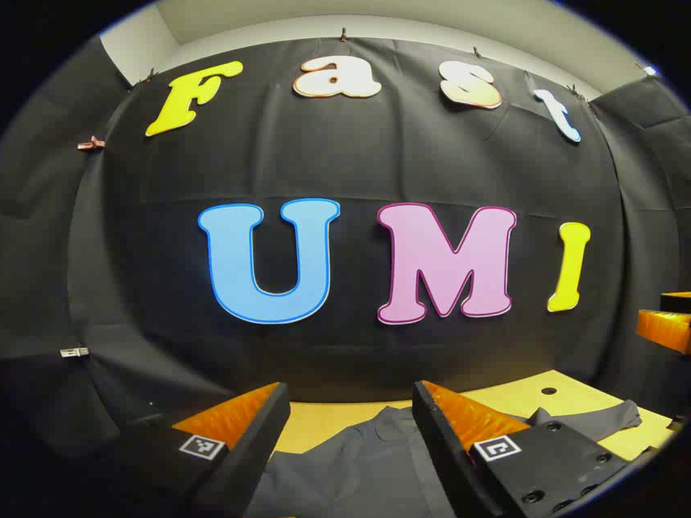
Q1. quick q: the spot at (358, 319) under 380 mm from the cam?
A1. no

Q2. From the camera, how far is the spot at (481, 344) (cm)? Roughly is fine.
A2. It's 60 cm away.

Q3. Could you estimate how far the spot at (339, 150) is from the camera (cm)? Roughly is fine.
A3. 56 cm.

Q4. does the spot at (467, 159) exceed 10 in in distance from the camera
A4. yes

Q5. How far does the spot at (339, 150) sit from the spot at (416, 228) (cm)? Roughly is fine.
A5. I'd say 27 cm.

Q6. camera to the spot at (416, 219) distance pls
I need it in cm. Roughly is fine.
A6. The depth is 57 cm.

